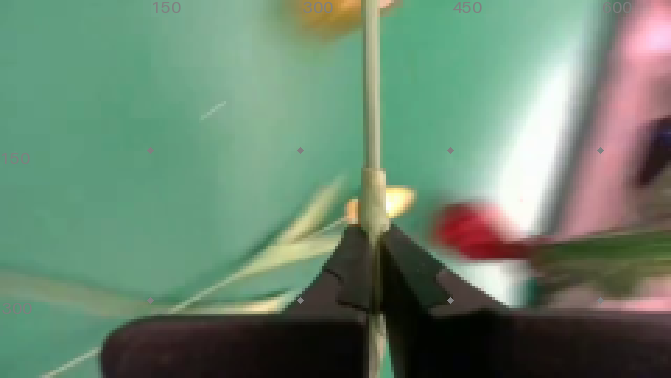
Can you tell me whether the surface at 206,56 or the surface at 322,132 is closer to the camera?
surface at 206,56
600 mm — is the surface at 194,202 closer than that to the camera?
yes
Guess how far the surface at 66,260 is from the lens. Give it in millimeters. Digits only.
235
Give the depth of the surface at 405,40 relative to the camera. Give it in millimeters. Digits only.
320
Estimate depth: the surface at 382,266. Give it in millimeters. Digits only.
89
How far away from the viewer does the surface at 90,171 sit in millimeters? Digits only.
230
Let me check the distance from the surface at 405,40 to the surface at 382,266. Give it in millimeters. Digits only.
286
